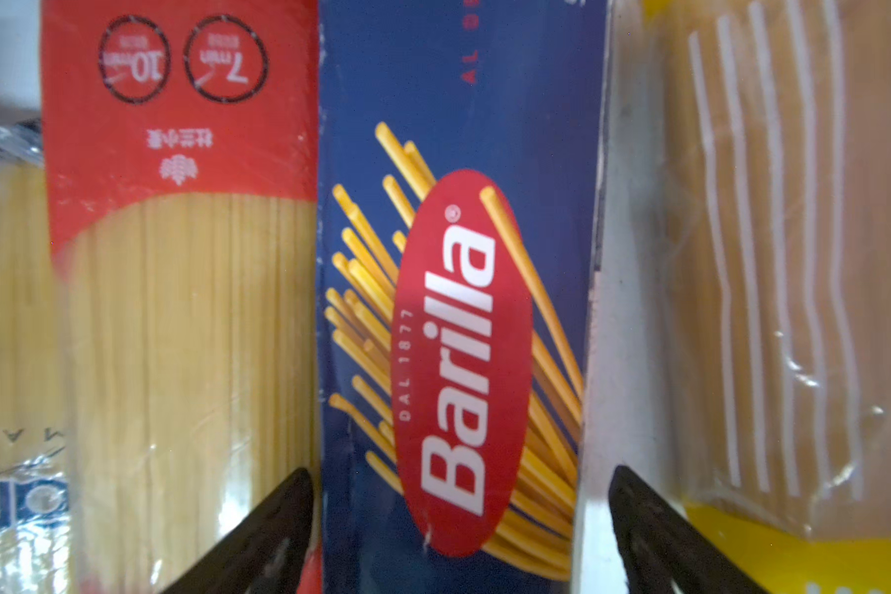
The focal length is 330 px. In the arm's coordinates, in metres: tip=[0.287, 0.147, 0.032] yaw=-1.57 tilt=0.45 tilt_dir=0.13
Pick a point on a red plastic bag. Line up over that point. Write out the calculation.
Red plastic bag: pixel (179, 308)
Spot straight below the gripper: (461, 486)
Error right in the picture ≈ -0.078 m
Error up in the picture ≈ 0.047 m
Picture right, in the arm's axes = (cos(yaw), sin(yaw)) = (cos(-1.57), sin(-1.57)) = (0.001, -1.000)
Picture up, in the arm's axes = (-sin(yaw), cos(yaw)) = (1.000, 0.001)
Move = error right × picture right + error up × picture up = -0.078 × (0.001, -1.000) + 0.047 × (1.000, 0.001) = (0.047, 0.078) m
Goal = tip + move = (0.287, 0.147) + (0.047, 0.078) = (0.334, 0.225) m
Distance to move = √(0.047² + 0.078²) = 0.091 m
Already lined up (within 0.02 m)? 0.091 ≥ 0.02, so no
